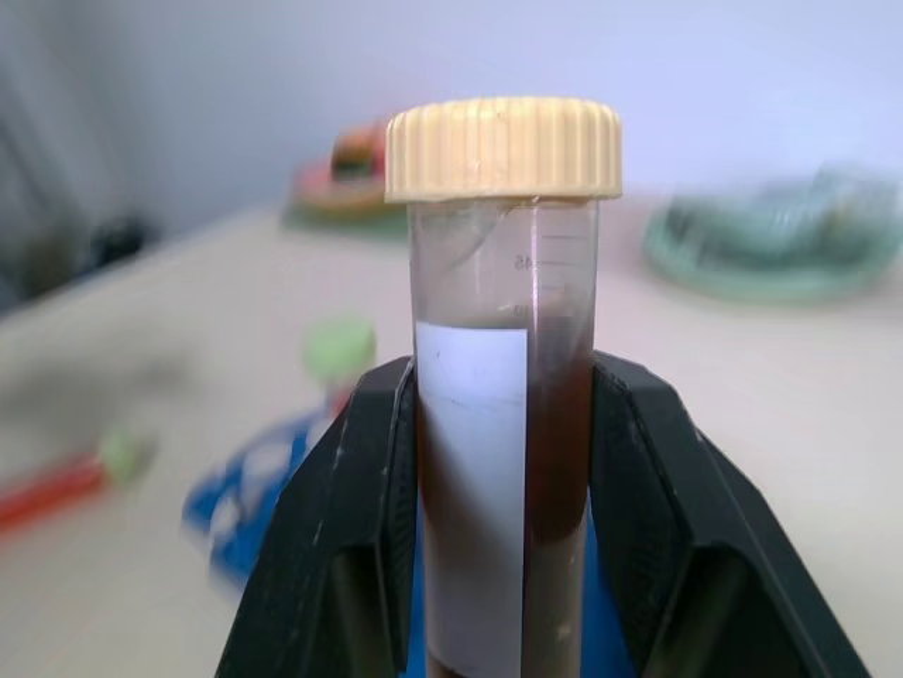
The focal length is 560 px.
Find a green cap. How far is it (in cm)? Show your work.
Position in the image: (336, 360)
Edges: (304, 351), (374, 351)
Span in the image = 374 - 304 = 70 px
True span ≈ 3.4 cm
Depth = focal length · true span / span in the image = 560 · 3.4 / 70 = 27.2 cm
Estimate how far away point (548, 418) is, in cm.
7.8
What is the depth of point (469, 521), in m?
0.08
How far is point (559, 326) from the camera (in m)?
0.08
